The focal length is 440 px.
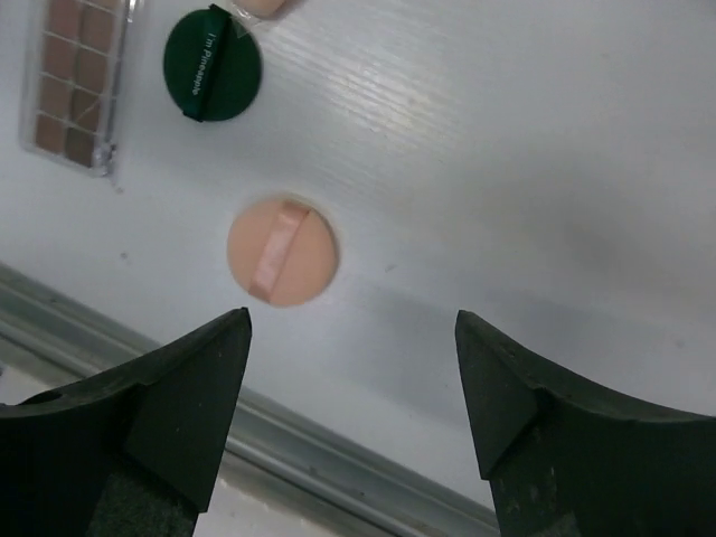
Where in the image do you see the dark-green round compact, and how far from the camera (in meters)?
[233,79], 0.218 meters

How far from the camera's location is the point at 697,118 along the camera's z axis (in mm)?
188

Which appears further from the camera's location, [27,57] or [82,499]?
[27,57]

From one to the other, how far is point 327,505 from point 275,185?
0.21 m

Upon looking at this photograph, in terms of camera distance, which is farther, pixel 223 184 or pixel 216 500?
pixel 216 500

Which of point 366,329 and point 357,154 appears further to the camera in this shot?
point 366,329

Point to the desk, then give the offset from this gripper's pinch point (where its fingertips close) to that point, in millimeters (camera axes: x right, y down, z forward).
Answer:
(537,168), offset (85, -65, 56)

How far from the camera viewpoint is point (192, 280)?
0.26 metres

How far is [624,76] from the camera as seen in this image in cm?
18.9

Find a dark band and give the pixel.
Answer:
(207, 65)

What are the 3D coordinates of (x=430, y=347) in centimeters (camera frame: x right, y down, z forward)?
(3.4, 4.4, 23.7)

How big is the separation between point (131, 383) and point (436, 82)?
0.18 meters

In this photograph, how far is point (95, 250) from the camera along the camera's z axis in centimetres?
26.5

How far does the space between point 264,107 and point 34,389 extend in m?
0.25

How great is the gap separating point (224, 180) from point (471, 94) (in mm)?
134

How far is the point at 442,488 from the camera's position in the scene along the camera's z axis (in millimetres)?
262

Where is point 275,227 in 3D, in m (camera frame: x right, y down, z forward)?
(-0.048, -0.020, 0.227)

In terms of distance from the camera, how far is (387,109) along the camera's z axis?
212 mm

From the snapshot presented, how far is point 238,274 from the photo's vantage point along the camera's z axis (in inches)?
9.51

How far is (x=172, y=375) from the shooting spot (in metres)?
0.09
